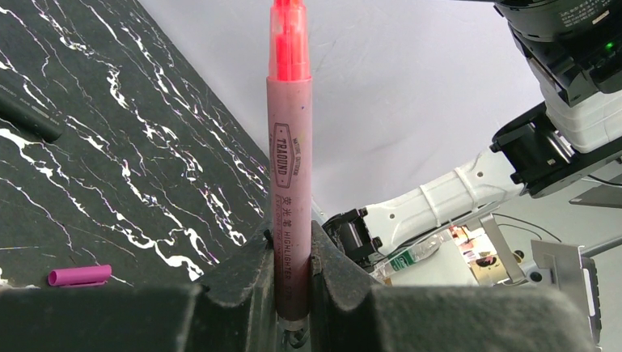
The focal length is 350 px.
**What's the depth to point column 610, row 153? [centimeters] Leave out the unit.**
38.2

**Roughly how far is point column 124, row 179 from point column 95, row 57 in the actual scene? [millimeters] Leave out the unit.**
166

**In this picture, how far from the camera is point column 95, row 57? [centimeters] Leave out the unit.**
39.9

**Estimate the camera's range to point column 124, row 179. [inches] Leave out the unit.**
13.4

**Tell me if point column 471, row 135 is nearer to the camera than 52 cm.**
no

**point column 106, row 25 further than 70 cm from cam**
no

